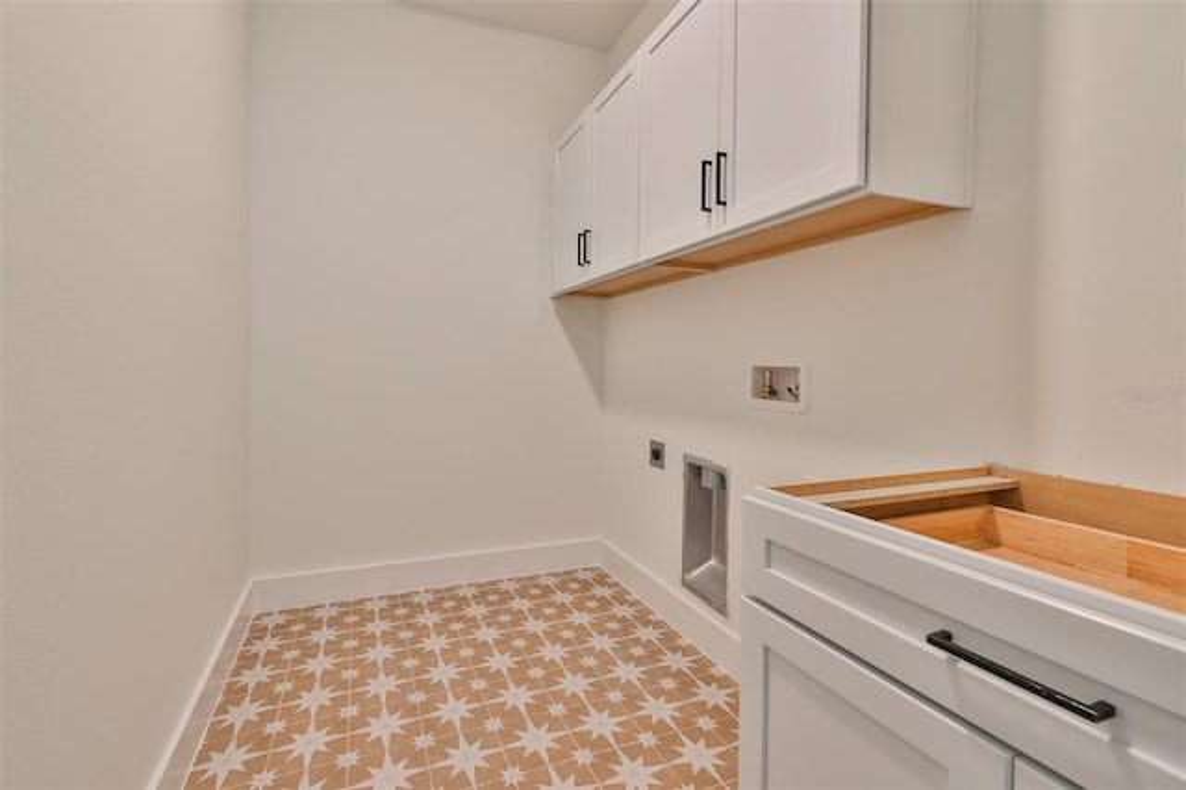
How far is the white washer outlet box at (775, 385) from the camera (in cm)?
177.1
